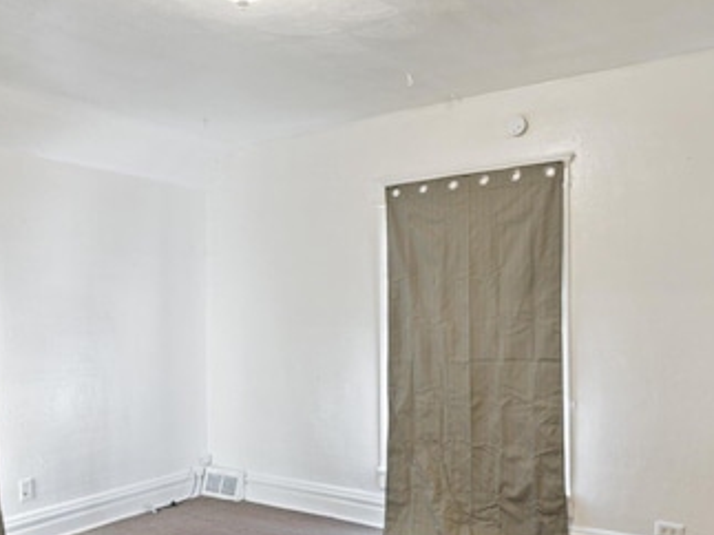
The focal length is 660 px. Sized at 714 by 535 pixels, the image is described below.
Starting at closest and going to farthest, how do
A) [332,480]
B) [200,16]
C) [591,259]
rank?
[200,16] < [591,259] < [332,480]

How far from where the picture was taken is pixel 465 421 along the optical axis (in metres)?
3.72

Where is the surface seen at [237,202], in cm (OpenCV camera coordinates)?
(-89, -47, 497)

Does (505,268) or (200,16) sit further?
(505,268)

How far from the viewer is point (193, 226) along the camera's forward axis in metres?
5.02

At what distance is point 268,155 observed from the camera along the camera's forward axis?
15.9ft

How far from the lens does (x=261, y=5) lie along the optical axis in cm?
281

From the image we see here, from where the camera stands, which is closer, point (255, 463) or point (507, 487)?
point (507, 487)

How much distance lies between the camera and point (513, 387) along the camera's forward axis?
11.8 feet

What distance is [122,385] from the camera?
444 cm

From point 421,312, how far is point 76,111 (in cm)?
239

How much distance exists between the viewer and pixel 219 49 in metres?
3.25

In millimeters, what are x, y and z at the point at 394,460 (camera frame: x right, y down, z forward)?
(232, 1200, 3949)

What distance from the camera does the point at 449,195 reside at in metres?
3.89

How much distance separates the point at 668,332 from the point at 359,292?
1880 millimetres

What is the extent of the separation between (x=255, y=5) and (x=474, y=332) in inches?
80.1

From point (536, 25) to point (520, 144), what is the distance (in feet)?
2.80

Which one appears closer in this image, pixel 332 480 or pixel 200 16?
pixel 200 16

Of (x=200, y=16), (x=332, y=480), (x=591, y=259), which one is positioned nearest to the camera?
(x=200, y=16)

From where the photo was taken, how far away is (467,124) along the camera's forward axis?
3.94m

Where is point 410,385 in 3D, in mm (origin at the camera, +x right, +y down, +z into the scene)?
(324, 731, 3950)

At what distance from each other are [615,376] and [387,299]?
1.42 metres

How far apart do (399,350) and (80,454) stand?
7.05 ft
